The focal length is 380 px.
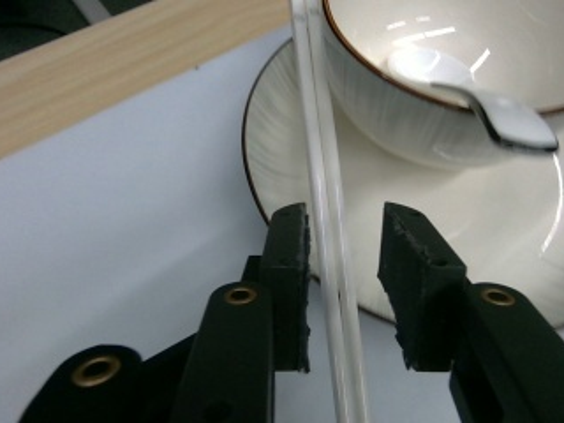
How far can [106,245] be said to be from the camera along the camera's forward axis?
0.583 ft

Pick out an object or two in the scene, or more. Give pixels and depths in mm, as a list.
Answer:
- white spoon [476,94]: 109 mm
- thin white chopstick [326,219]: 139 mm

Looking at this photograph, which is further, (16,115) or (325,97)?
(16,115)

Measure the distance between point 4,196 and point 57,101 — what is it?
0.072 meters

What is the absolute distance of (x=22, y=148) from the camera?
20.1cm

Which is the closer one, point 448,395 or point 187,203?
point 448,395

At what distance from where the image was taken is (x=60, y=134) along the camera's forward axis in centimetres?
20.5

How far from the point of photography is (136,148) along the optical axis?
0.201 metres

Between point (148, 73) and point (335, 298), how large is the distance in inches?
7.40

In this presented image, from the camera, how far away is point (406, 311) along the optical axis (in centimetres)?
8.3

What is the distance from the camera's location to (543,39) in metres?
0.158

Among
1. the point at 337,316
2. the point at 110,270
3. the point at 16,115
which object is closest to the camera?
the point at 337,316

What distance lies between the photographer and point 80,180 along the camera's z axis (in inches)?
7.60

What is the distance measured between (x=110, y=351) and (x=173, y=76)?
20.3cm

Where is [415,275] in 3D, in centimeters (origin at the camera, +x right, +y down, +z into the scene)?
(2.8, 1.4, 7.8)

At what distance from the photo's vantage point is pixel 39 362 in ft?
0.511

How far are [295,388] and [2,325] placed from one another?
0.121 meters

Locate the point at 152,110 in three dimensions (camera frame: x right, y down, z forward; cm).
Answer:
(-7.0, -5.5, 21.2)
